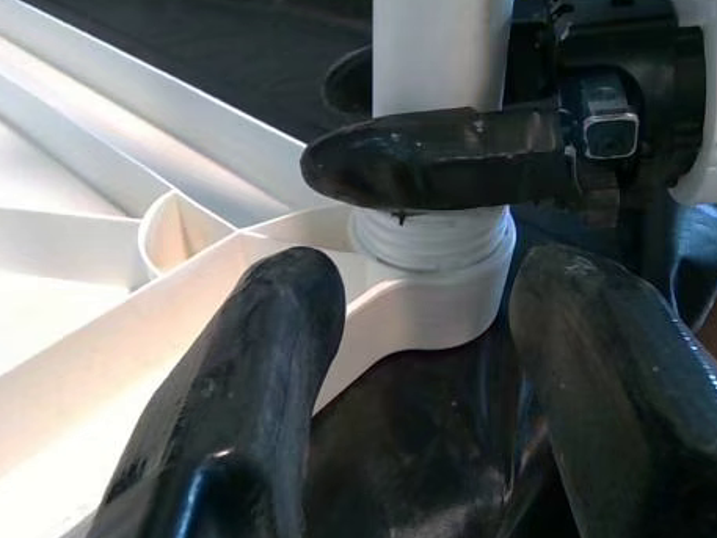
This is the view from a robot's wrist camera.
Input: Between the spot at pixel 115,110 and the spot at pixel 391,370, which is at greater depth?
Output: The spot at pixel 115,110.
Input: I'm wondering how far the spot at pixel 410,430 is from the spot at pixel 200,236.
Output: 3.7 in.
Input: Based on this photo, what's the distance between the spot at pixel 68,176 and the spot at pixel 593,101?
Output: 8.7 in.
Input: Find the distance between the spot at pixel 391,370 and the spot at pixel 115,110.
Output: 7.9 in.
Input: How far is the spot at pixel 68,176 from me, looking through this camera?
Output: 10.9 in.
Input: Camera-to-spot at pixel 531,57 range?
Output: 7.0 in.
